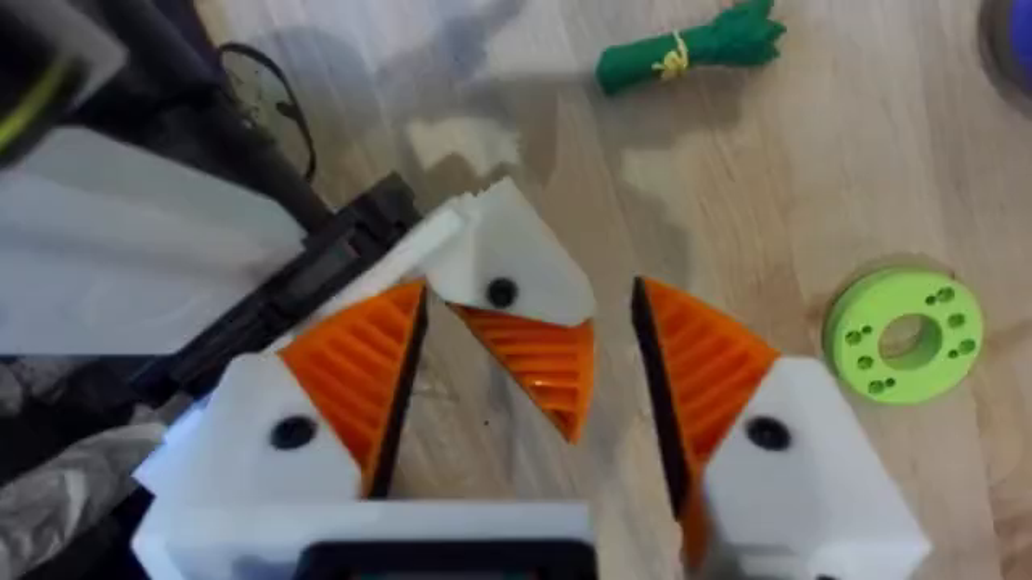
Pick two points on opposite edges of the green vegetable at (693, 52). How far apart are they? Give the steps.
Real span ~ 9.9 cm
Endpoints: (598, 85), (780, 24)
Span in the image = sqrt((780 - 598)**2 + (85 - 24)**2) = 192 px
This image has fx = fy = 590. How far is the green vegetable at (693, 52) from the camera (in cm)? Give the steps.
Depth = focal length * real span / span in the image = 590 * 9.9 / 192 = 30.4 cm
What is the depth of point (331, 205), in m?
0.372
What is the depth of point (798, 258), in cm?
36.9
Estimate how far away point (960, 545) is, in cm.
42.7
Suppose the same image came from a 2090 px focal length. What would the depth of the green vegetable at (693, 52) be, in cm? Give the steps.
Depth = focal length * real span / span in the image = 2090 * 9.9 / 192 = 107.8 cm
